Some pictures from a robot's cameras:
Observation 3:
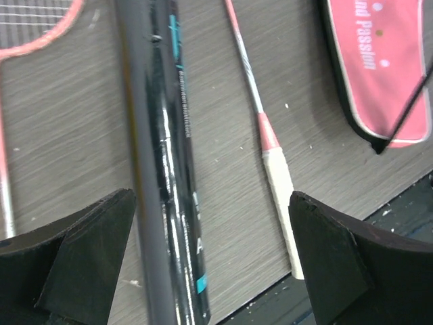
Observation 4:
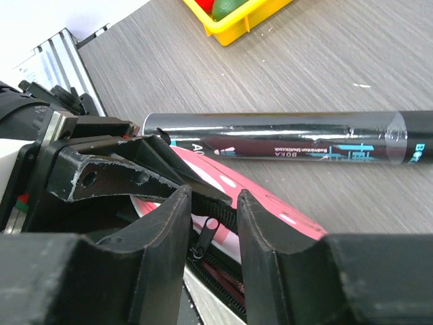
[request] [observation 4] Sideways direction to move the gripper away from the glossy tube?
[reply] left
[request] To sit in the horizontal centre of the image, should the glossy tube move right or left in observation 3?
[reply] right
